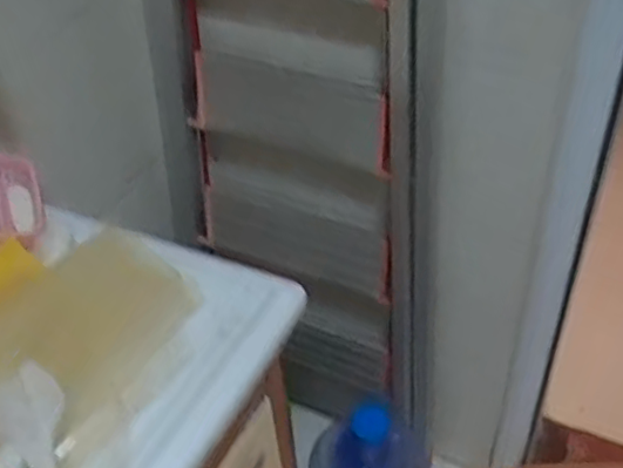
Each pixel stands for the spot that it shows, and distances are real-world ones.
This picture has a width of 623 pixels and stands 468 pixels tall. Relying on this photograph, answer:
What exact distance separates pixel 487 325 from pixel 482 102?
451 millimetres

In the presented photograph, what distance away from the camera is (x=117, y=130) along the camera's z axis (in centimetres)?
109.3

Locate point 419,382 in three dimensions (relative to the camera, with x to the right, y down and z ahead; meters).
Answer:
(0.192, 0.266, 1.289)

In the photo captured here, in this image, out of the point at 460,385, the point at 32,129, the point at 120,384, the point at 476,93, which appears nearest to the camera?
the point at 120,384

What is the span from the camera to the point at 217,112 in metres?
1.065

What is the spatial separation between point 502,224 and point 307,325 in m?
0.390

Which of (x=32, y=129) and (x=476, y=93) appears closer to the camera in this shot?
(x=476, y=93)

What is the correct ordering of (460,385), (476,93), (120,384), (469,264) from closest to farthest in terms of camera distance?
(120,384) → (476,93) → (469,264) → (460,385)

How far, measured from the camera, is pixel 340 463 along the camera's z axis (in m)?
1.128

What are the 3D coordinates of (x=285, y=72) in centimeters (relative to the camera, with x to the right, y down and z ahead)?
(-3.4, -21.5, 97.4)

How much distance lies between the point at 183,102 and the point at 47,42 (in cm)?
19.6

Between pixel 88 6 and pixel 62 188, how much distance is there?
0.274 meters

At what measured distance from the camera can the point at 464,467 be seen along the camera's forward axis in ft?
4.851

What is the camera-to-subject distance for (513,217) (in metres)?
1.121

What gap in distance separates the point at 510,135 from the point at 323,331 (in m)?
0.490

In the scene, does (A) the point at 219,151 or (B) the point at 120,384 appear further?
(A) the point at 219,151

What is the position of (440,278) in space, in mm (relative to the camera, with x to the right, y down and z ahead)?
(210, 73, 1179)

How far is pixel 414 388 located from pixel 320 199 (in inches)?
16.36

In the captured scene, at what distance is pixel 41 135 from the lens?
1.058m

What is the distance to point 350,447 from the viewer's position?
3.680 ft

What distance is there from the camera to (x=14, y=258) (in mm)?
821

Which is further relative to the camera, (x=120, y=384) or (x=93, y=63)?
(x=93, y=63)

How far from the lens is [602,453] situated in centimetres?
147.1
